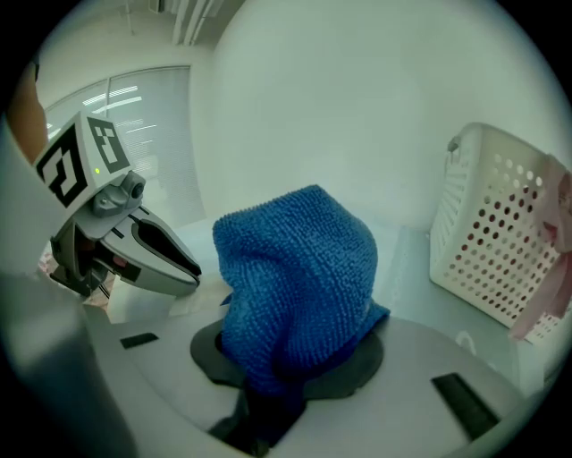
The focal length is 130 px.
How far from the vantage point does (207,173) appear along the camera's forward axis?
142.7 cm

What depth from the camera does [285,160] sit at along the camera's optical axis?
0.610m

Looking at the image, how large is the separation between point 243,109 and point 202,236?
0.946 m

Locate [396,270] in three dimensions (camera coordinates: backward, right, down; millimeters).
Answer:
(-186, 184, 73)

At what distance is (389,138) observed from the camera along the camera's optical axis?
0.936ft

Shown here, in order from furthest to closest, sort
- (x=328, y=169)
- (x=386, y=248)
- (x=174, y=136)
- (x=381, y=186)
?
(x=174, y=136), (x=328, y=169), (x=381, y=186), (x=386, y=248)

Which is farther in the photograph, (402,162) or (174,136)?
(174,136)

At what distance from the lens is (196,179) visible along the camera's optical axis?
1512 millimetres

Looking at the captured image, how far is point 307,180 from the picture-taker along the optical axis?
0.559 metres

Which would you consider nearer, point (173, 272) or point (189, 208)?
point (173, 272)

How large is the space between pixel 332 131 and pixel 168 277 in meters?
0.563

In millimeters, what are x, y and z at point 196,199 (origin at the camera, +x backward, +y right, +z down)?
(-1609, -1231, -388)

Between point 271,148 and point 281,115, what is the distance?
0.174 meters

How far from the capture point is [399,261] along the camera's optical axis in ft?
0.669

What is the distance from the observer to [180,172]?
4.467 feet

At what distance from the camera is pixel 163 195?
4.356ft

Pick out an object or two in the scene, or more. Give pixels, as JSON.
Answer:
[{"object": "cloth", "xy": [295, 276]}, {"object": "basket", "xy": [500, 236]}]

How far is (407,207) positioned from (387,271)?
0.828 ft
